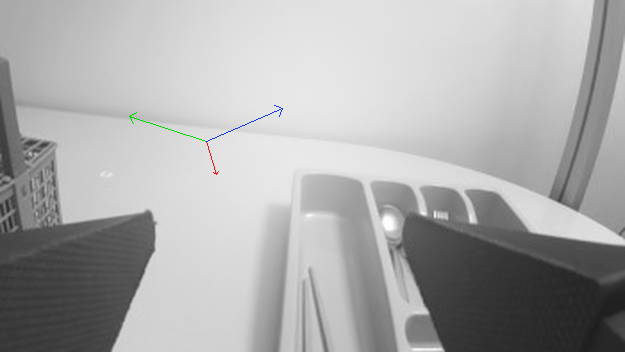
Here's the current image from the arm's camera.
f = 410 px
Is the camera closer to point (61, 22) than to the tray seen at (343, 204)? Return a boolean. false
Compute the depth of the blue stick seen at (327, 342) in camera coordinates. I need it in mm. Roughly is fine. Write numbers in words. three hundred seventeen millimetres
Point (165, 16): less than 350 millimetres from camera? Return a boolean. false
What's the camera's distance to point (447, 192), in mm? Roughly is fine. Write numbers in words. five hundred twelve millimetres
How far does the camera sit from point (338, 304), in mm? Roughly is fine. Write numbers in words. three hundred seventy millimetres
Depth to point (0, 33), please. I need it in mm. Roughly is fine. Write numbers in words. six hundred sixty-six millimetres
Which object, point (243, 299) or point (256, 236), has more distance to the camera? point (256, 236)
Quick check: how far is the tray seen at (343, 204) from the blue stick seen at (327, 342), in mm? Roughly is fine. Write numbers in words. two hundred twenty-three millimetres
